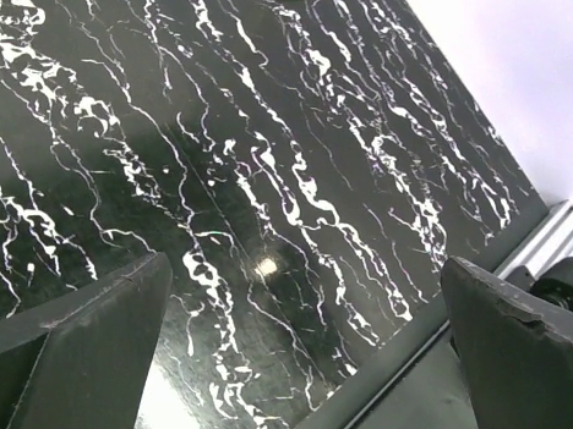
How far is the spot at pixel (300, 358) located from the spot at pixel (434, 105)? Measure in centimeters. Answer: ~45.5 centimeters.
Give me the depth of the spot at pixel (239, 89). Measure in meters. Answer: ~0.580 meters.
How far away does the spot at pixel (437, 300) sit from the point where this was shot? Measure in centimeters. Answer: ~60.2 centimeters.
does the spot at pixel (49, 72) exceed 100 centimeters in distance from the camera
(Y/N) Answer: N.
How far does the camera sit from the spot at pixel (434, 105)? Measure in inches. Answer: ~28.9 inches.
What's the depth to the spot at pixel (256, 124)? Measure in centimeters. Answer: ~57.3 centimeters.
